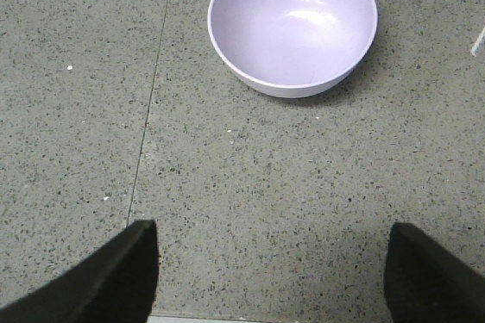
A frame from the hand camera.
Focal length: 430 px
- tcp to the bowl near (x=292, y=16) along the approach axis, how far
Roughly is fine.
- The along-axis distance from the fingertips to the bowl near (x=292, y=16) works out to 30cm.
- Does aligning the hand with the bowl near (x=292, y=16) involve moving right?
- yes
